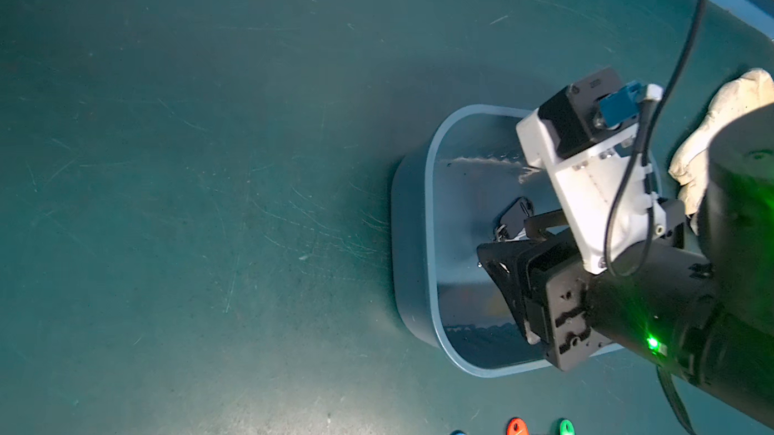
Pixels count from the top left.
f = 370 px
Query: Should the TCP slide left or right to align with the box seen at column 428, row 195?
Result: right
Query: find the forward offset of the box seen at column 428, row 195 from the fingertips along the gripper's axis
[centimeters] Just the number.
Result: 14.0
